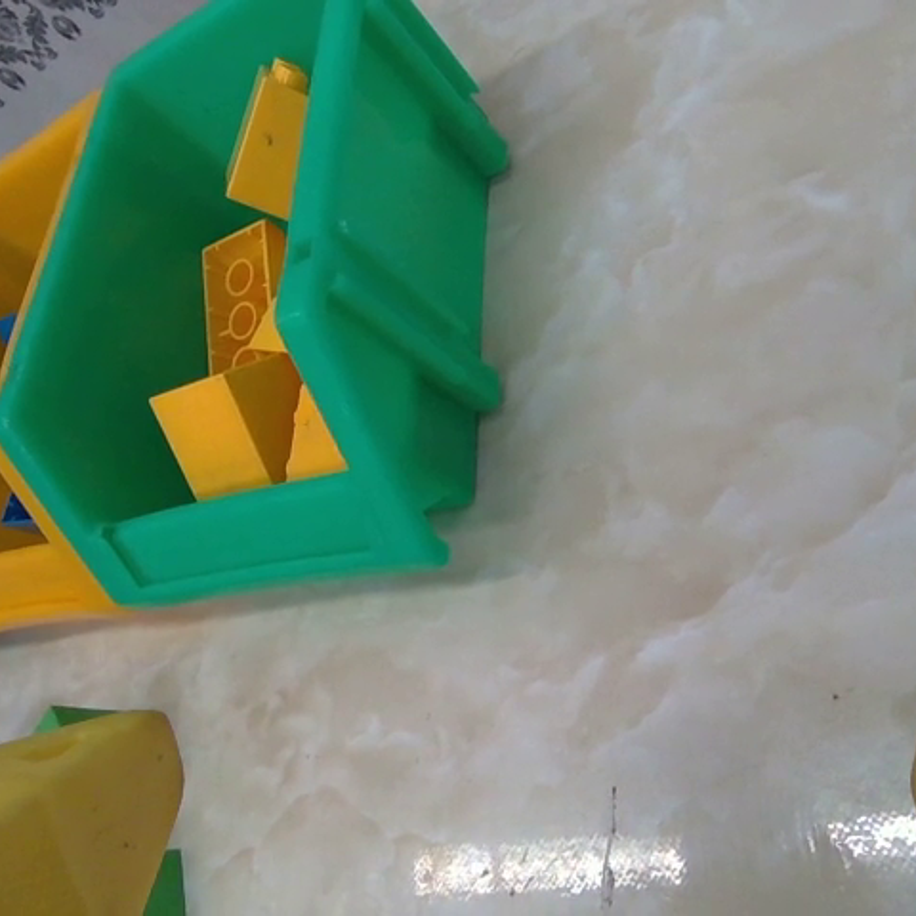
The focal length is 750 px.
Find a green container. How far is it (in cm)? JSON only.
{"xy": [401, 153], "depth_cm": 20.0}
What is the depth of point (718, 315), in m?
0.193
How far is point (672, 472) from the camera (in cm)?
18.5
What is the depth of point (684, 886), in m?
0.151
